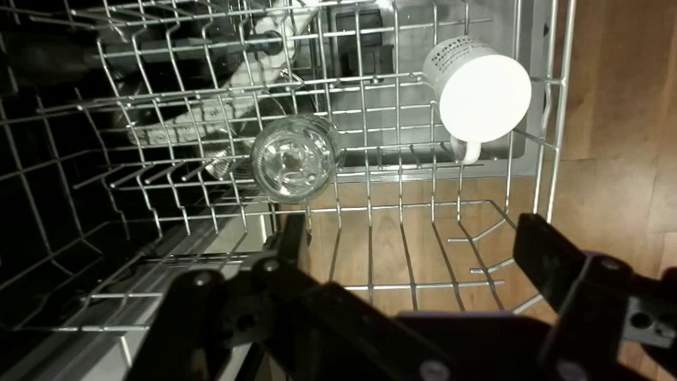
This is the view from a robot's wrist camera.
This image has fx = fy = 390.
Operator: Depth difference? the plate dryer near [560, 106] vs. the spot at pixel [299, 281].
1) 9.6 cm
2) 13.9 cm
3) 29.3 cm
4) 20.2 cm
Robot: 4) 20.2 cm
Operator: What depth would a depth sensor at the camera report for the white mug near [484, 98]?
1) 16.9 cm
2) 8.3 cm
3) 4.0 cm
4) 34.6 cm
Robot: 4) 34.6 cm
Operator: If you measured from the camera, would the spot at pixel [318, 161] or the spot at pixel [559, 317] be closer?
1) the spot at pixel [559, 317]
2) the spot at pixel [318, 161]
Robot: 1) the spot at pixel [559, 317]
Operator: Identify whichever of the spot at pixel [290, 180] and the spot at pixel [250, 61] lies farther from the camera.
1) the spot at pixel [290, 180]
2) the spot at pixel [250, 61]
Robot: 2) the spot at pixel [250, 61]
Operator: What depth does the camera see the spot at pixel [522, 40] at?
1) 51.9 cm
2) 109.7 cm
3) 75.5 cm
Robot: 3) 75.5 cm
Operator: If you measured straight from the spot at pixel [522, 40] to the white mug near [484, 98] with a ruler, what would you get?
1) 25.9 cm
2) 51.2 cm
3) 101.1 cm
4) 13.1 cm
Robot: 2) 51.2 cm
Operator: What's the distance from my viewpoint to the spot at pixel [291, 190]?
1) 33.9 cm
2) 64.3 cm
Robot: 1) 33.9 cm
